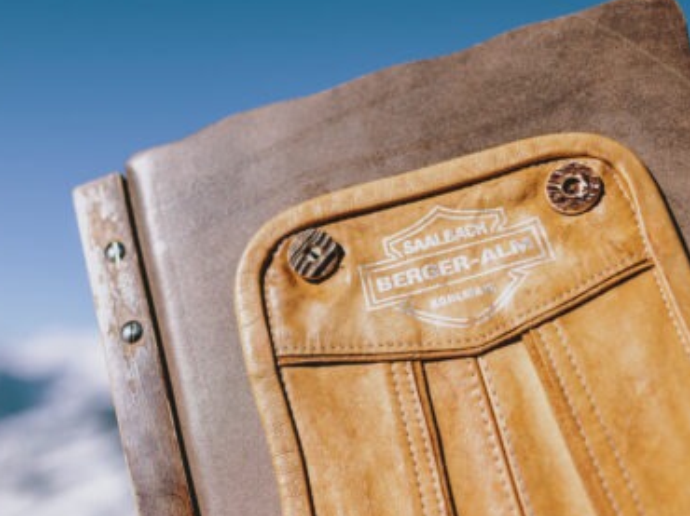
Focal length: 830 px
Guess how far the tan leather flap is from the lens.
Approximately 295 mm
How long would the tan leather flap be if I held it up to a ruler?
Approximately 135 mm
